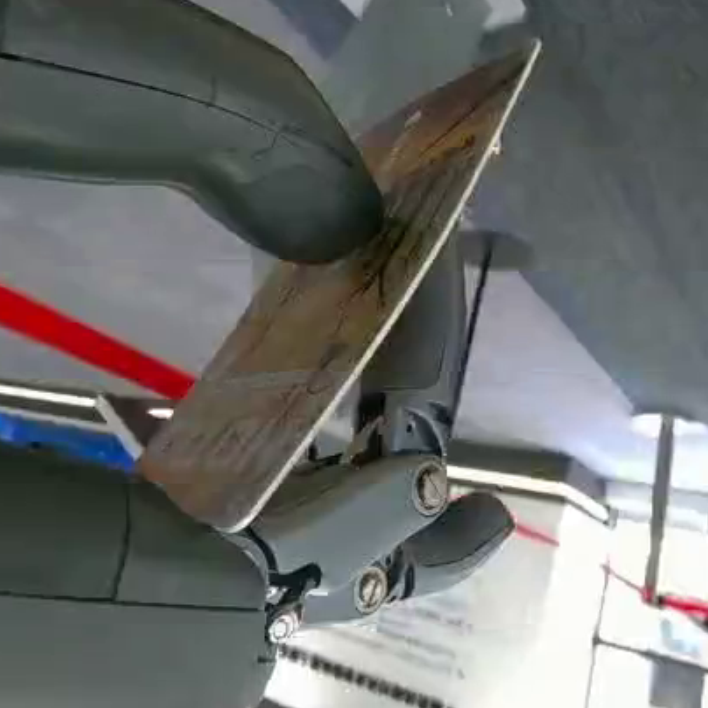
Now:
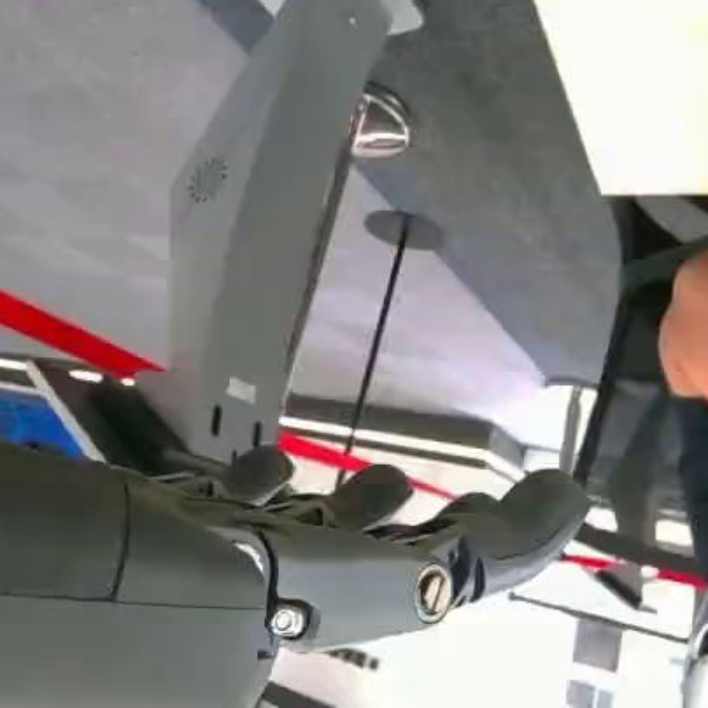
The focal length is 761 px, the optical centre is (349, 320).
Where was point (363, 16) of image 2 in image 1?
[459, 5]
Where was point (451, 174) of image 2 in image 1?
[543, 186]
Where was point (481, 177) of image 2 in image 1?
[576, 188]
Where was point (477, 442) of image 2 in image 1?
[555, 476]
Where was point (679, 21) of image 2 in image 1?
out of view
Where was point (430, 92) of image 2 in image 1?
[525, 93]
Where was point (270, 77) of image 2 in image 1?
[362, 73]
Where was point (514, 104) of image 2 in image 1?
[621, 102]
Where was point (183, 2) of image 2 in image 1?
[257, 7]
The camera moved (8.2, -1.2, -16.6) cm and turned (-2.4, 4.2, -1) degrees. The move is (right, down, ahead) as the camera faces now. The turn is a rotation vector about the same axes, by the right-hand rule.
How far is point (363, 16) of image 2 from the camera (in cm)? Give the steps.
In image 1: (459, 5)
Lens distortion: small
With the camera's turn undone = (459, 5) rotated by (2.4, -4.2, 1) degrees = (410, -29)
Shift in x = 410 - 363 = 47 px
Pixels from centre = 410 - 349 = 61 px
Depth = (focal length · move right - pixels from centre · move ahead) / shift = (761 · 8.2 - 61 · (-16.6)) / 47 = (6240.2 - (-1012.6)) / 47 = 7252.8 / 47 = 154.3 cm
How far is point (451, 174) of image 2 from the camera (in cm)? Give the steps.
In image 1: (543, 186)
Lens distortion: small
With the camera's turn undone = (543, 186) rotated by (2.4, -4.2, 1) degrees = (488, 158)
Shift in x = 488 - 451 = 37 px
Pixels from centre = 488 - 349 = 139 px
Depth = (focal length · move right - pixels from centre · move ahead) / shift = (761 · 8.2 - 139 · (-16.6)) / 37 = (6240.2 - (-2307.4)) / 37 = 8547.6 / 37 = 231.0 cm
